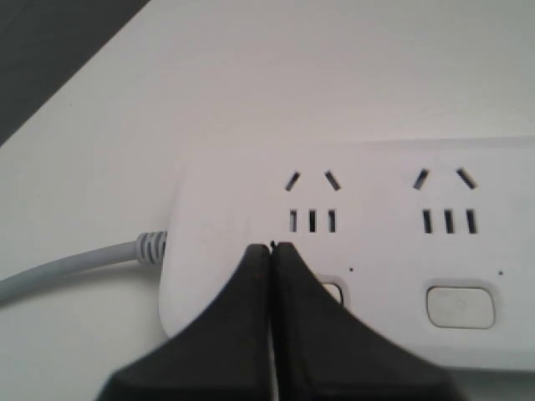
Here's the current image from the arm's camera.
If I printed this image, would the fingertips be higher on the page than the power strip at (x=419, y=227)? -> No.
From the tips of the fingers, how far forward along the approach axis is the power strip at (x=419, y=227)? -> 10 mm in the pointing direction.
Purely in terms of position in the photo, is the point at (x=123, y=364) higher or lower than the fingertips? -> In the photo, the point at (x=123, y=364) appears lower than the fingertips.
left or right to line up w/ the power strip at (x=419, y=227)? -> Looks like right.
